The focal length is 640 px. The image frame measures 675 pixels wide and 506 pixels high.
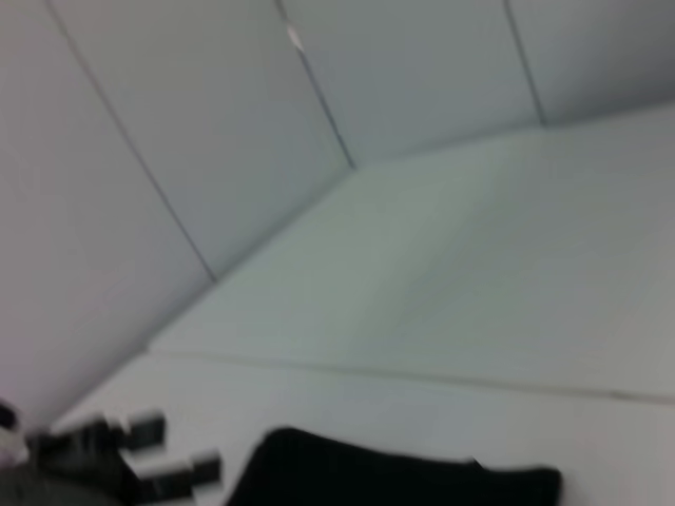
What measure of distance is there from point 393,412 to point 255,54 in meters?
0.791

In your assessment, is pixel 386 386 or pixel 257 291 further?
pixel 257 291

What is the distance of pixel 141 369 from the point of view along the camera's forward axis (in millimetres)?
898

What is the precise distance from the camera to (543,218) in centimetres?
75.6

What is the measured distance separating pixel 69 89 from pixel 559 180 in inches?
27.50

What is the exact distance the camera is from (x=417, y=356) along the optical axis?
621 mm

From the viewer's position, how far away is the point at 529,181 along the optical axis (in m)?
0.865

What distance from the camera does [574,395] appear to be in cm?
48.5

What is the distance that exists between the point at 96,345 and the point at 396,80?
0.661 m

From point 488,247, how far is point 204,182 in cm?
53.7

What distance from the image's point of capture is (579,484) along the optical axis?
1.358 feet

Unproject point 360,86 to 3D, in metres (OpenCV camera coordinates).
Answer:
(0.030, -0.309, 1.176)

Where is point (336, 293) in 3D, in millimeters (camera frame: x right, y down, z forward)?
(-9, 50, 830)

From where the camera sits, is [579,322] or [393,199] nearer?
[579,322]

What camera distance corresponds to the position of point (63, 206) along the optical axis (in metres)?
0.934

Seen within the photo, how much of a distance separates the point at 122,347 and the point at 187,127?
37.1cm

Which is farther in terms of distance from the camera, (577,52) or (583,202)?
(577,52)

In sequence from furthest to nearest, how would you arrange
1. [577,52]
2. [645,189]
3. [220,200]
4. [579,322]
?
1. [220,200]
2. [577,52]
3. [645,189]
4. [579,322]

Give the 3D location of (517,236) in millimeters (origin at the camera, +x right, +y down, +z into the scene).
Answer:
(203, -21, 747)

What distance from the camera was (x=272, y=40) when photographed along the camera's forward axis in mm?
1165

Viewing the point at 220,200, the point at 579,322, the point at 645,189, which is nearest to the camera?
the point at 579,322

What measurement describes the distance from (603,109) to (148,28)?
710mm

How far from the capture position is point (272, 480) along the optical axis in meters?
0.550
